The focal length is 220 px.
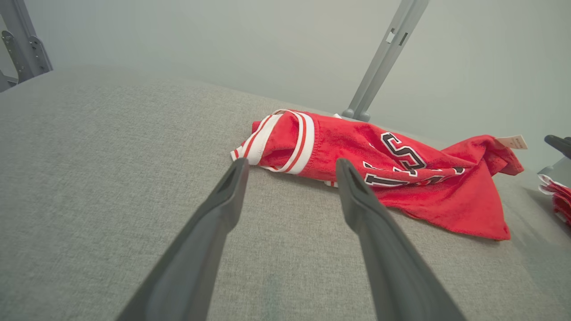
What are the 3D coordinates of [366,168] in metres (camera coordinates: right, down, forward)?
(0.086, 0.013, 0.230)

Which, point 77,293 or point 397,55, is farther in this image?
point 397,55

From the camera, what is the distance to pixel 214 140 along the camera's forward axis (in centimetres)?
25.7

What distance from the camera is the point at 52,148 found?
0.20 m

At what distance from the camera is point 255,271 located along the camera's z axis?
0.548 feet

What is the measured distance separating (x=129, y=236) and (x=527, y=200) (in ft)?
1.83

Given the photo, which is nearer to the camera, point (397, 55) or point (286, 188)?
point (286, 188)

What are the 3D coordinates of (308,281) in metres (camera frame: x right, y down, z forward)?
(0.018, 0.099, 0.172)

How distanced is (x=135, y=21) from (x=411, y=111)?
75.7cm

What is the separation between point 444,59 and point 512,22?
0.533 feet

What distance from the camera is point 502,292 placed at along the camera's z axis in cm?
20.7

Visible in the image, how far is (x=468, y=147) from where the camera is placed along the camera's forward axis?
0.25 m

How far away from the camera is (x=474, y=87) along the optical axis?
0.59 metres

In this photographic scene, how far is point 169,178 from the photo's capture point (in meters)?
0.20

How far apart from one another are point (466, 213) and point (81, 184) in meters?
0.39

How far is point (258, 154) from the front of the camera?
228 mm

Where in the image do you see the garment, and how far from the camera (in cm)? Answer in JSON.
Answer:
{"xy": [401, 178], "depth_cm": 23.3}

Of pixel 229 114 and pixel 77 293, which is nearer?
pixel 77 293
